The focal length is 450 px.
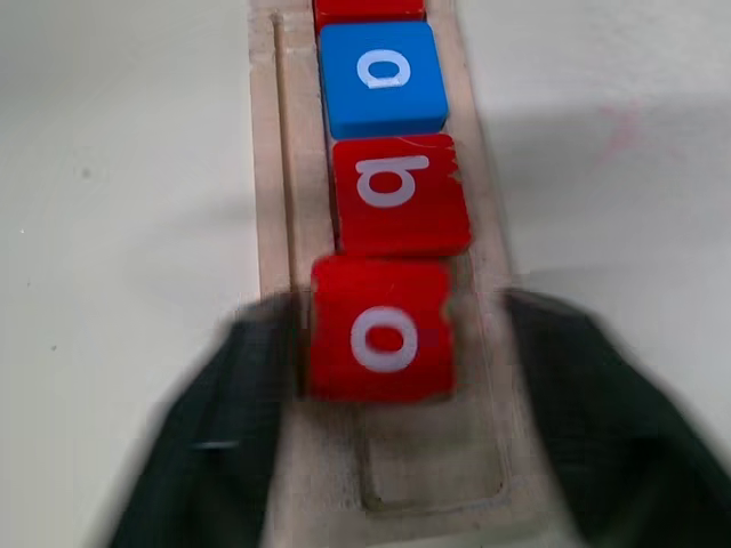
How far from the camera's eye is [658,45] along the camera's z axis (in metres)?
0.152

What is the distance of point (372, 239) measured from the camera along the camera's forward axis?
0.106 meters

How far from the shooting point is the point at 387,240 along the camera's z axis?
10.5 cm

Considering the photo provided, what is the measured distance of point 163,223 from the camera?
0.416ft

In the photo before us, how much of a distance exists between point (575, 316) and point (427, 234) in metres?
0.038

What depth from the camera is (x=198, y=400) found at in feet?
0.225

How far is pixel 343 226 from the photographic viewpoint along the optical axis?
10.7 centimetres

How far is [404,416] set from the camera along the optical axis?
0.101m

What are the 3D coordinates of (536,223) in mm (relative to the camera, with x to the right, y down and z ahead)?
(50, -14, 127)

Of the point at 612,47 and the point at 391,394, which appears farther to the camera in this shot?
the point at 612,47

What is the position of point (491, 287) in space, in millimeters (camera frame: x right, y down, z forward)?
(34, 4, 117)

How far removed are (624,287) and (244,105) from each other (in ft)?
0.398

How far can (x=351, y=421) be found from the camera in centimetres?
9.9

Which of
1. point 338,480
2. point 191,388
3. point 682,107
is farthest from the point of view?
point 682,107

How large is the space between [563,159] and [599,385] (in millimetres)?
88

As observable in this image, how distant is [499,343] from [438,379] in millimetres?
27

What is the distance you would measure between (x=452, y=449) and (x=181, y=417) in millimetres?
63

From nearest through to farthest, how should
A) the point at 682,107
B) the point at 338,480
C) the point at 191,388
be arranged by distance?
the point at 191,388 → the point at 338,480 → the point at 682,107

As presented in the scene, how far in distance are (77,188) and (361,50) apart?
3.60 inches

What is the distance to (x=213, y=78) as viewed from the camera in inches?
5.52

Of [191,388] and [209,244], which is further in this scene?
[209,244]

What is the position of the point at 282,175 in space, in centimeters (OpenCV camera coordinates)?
(-2.2, -2.7, 12.6)
